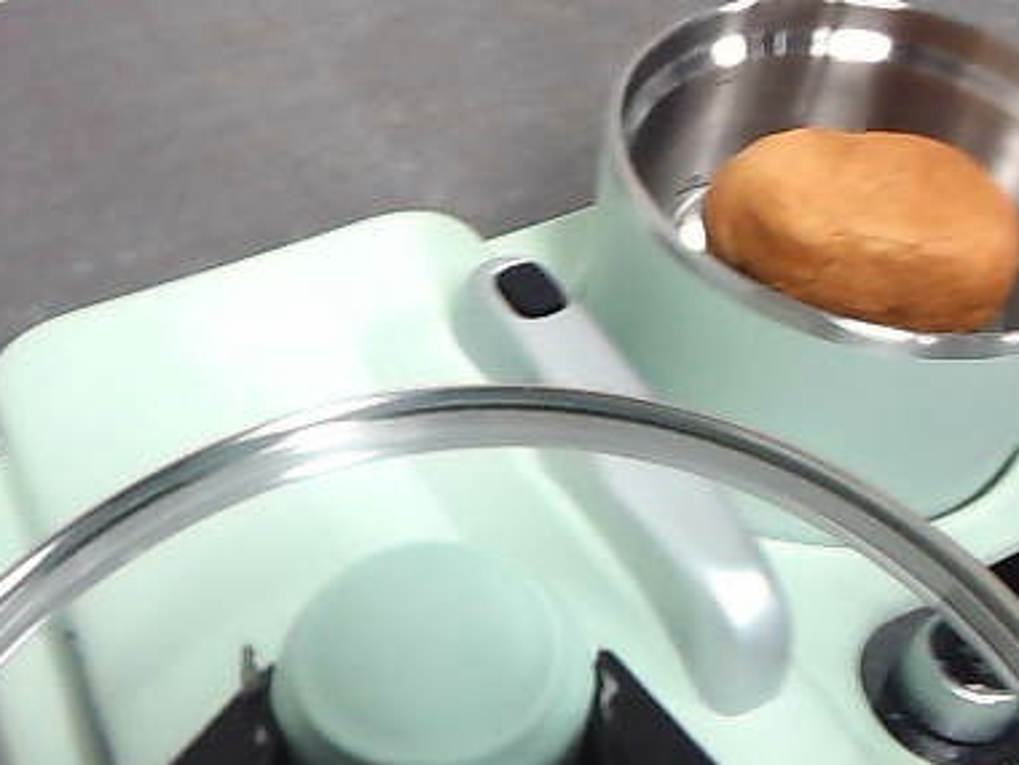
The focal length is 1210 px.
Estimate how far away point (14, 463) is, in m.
0.35
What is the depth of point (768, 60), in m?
0.40
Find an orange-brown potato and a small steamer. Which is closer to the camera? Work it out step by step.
Orange-brown potato: pixel (867, 226), depth ≈ 34.2 cm
Small steamer: pixel (872, 342), depth ≈ 31.0 cm
Comparison: 31.0 < 34.2
Answer: small steamer
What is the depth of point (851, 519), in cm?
17.0
